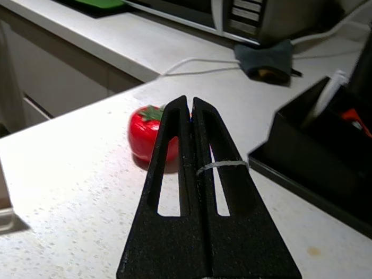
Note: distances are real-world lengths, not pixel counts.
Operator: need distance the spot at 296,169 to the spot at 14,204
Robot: 33.7 centimeters
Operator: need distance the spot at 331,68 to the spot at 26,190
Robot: 68.3 centimeters
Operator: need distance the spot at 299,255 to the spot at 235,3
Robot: 57.2 centimeters
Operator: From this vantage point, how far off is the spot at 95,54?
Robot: Maybe 81.2 centimeters.
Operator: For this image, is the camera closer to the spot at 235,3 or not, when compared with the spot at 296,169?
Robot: No
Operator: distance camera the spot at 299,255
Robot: The spot at 299,255 sits about 37.5 centimeters away.
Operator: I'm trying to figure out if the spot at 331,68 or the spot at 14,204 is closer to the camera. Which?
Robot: Should be the spot at 14,204.
